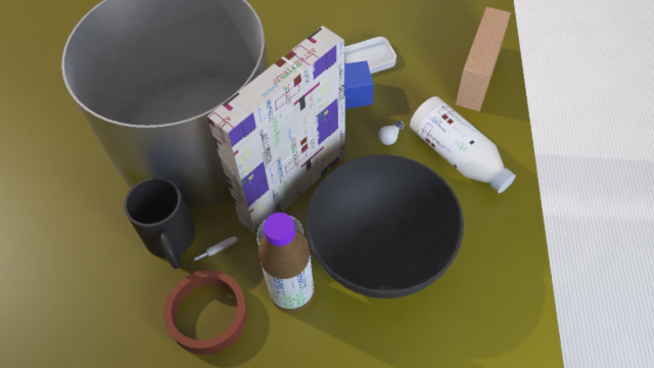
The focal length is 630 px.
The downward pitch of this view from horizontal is 58 degrees.
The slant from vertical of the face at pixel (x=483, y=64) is 90 degrees.
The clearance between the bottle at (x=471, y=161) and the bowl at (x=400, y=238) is 2.5 inches.
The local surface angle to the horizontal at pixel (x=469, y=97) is 90 degrees.
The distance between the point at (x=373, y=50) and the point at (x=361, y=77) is 4.0 inches.
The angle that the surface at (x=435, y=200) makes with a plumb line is 23 degrees.
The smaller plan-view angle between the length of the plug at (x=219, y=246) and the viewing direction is 63 degrees.
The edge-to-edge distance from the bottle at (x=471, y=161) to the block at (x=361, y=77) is 2.9 inches.
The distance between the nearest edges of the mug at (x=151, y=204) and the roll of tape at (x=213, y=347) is 0.5 inches.
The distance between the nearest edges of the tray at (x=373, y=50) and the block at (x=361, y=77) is 0.3 inches.
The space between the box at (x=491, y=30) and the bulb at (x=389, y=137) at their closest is 3.5 inches.
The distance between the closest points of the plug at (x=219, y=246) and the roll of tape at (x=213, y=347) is 1.0 inches.
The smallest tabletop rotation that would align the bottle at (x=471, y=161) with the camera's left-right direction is 51 degrees.
